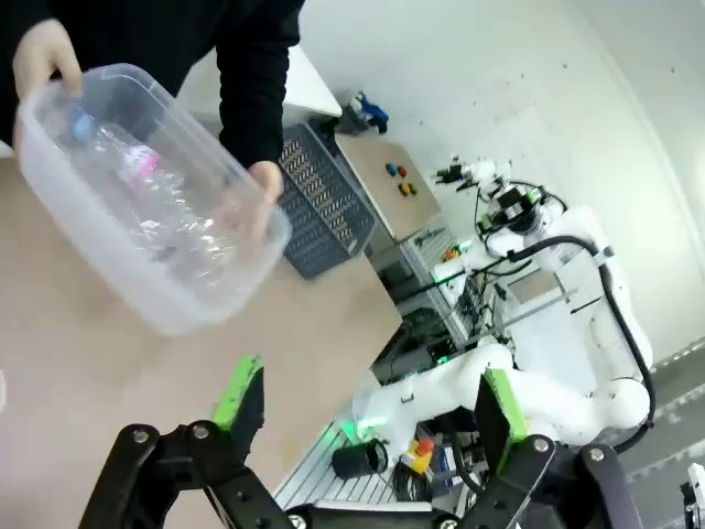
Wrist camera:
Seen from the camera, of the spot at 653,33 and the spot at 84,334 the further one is the spot at 653,33.
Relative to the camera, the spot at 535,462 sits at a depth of 9 centimeters.
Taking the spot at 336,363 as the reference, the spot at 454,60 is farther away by 187 centimeters.
